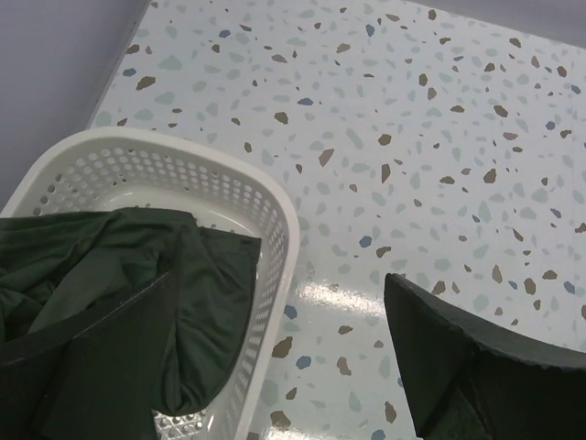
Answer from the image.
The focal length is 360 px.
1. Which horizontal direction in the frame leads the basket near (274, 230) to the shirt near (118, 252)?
Left
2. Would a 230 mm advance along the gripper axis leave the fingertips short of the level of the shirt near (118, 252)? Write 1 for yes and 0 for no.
0
